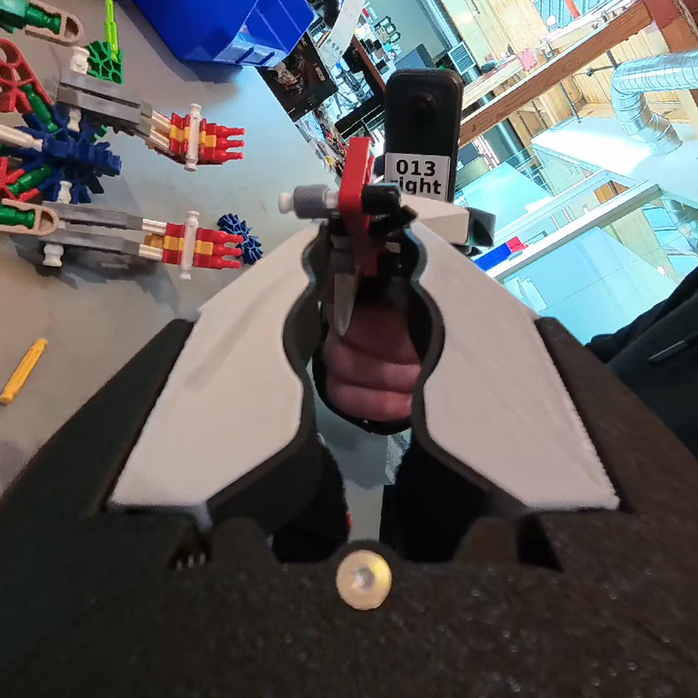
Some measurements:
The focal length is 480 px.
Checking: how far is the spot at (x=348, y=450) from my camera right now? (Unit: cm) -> It's 32.4 cm away.
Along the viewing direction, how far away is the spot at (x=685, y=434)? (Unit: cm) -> Approximately 24.3 cm.
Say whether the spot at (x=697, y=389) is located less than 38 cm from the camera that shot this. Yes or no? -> yes
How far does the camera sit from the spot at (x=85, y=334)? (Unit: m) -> The depth is 0.191 m.
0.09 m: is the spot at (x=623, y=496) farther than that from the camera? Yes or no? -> no
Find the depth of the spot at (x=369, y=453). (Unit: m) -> Somewhere near 0.345 m.
